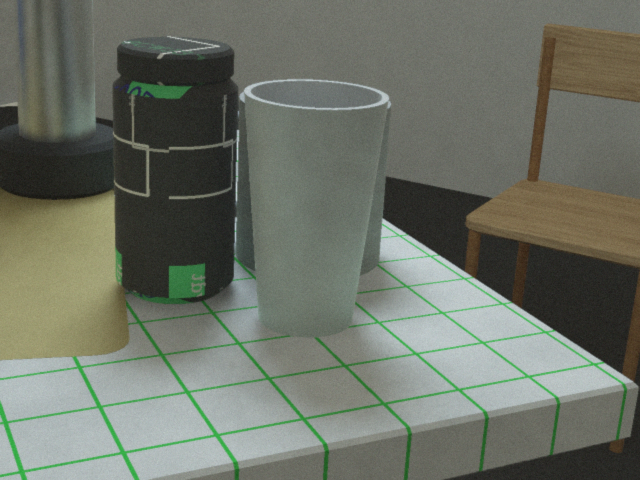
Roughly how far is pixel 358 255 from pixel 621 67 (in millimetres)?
2064

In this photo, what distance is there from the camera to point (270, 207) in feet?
1.542

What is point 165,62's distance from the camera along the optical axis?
47.4 cm

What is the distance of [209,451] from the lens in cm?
39.0

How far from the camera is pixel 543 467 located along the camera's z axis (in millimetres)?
2159

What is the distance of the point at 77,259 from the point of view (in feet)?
1.875

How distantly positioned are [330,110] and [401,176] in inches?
147.87

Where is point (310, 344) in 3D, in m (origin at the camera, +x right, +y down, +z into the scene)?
(-0.005, 0.050, 0.484)

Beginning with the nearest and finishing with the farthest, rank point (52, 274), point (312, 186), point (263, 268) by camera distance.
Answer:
1. point (312, 186)
2. point (263, 268)
3. point (52, 274)

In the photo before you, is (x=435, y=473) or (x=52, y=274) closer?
(x=435, y=473)

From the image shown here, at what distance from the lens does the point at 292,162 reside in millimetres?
455

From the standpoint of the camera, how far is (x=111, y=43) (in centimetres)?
476.1

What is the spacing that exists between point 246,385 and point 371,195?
109 mm

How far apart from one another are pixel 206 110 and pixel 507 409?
197 millimetres

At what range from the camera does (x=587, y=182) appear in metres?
3.792

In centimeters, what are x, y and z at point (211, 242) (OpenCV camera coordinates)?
(-5.5, 0.1, 51.1)

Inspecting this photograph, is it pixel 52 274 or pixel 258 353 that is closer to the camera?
pixel 258 353
